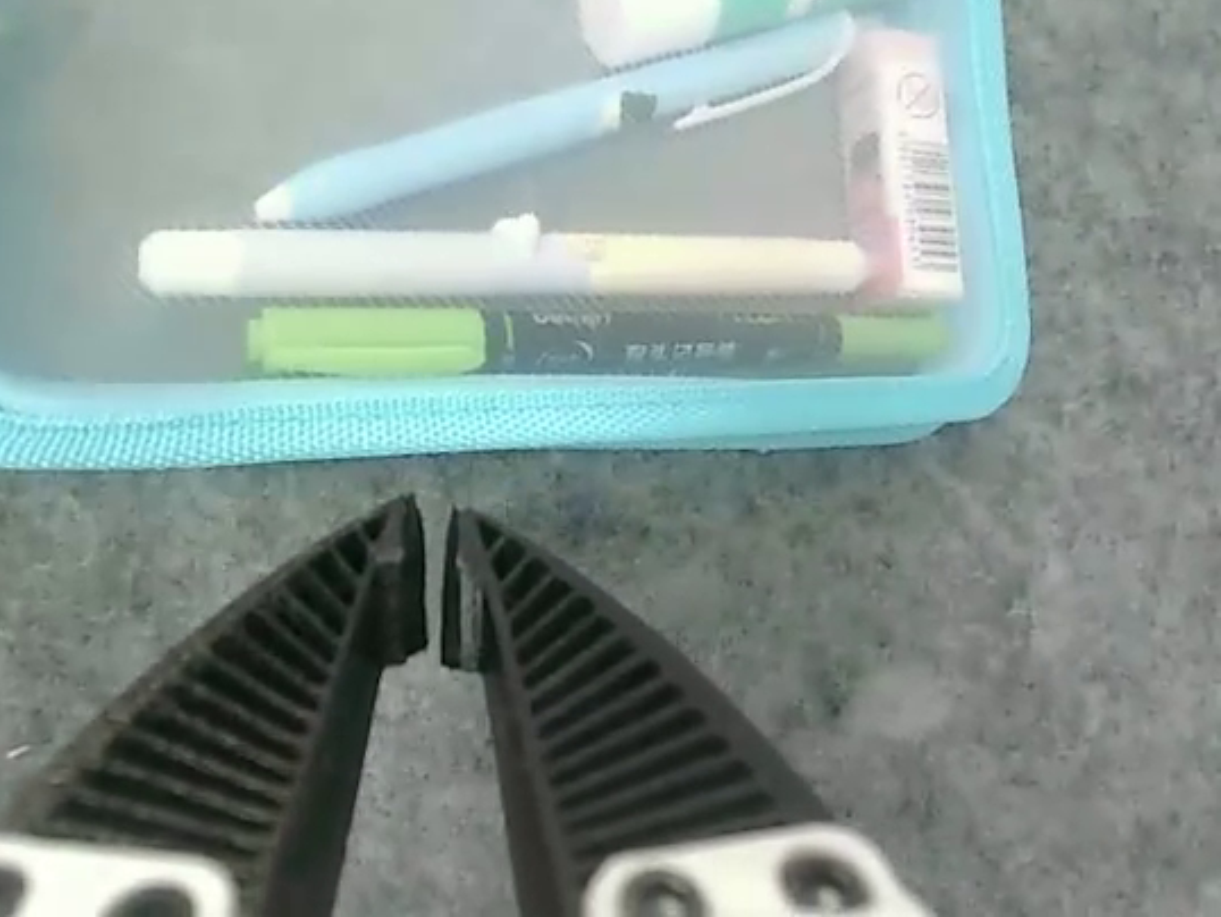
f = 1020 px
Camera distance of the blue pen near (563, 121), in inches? Depth: 8 in.
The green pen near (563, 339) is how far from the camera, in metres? That's 0.19 m.
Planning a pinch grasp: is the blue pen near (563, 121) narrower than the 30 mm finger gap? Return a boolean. true
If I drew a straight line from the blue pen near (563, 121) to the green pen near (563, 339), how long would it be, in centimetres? Somewhere around 5 cm.
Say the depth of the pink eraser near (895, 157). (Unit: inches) Somewhere near 9 in.
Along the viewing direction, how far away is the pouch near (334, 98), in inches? It's roughly 8 in from the lens.
